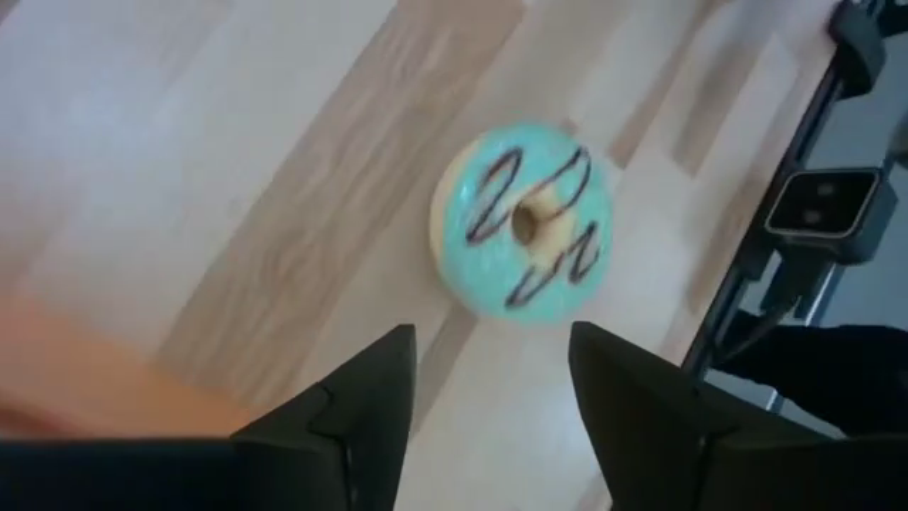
Operator question: how far should I jog the arm left/right and up/down to center on the donut at 521,205?
Answer: right by 0.016 m and up by 0.012 m
In gripper-forward terms, how far away is the donut at 521,205 from the tips?
Answer: 0.088 m
